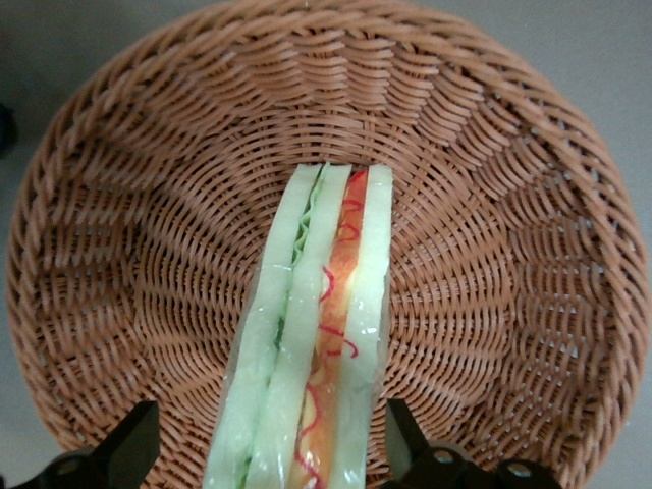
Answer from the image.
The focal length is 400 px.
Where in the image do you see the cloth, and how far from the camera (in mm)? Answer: I'd need a view that shows the cloth, and this one doesn't.
Any sandwich in view? Answer: yes
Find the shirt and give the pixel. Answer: I can't tell, because I don't see any shirt.
